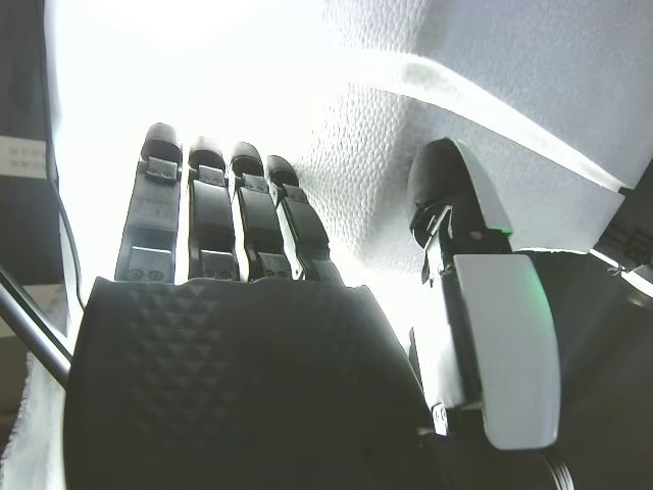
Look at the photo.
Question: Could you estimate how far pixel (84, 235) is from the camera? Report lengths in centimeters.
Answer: Approx. 36.0 centimeters

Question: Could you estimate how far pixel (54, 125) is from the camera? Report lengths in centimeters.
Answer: Approx. 32.0 centimeters

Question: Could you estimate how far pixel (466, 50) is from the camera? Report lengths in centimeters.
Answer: Approx. 14.2 centimeters

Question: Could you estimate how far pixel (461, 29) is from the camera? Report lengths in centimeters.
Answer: Approx. 13.8 centimeters

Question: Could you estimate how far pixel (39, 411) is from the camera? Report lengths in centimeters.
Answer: Approx. 51.5 centimeters

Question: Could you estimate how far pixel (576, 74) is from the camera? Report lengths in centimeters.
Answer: Approx. 20.0 centimeters

